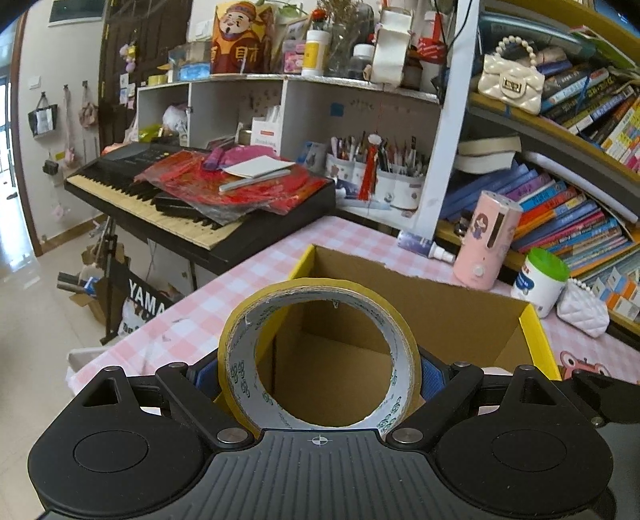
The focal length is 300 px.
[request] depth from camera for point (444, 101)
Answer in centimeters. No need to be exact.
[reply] 44 cm
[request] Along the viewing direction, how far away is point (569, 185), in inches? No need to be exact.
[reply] 17 in
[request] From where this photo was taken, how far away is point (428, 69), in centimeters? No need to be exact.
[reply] 51 cm
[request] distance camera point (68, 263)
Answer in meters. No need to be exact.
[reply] 1.50 m
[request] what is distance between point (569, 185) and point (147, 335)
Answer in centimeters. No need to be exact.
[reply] 78 cm
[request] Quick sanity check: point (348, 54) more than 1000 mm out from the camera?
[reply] no
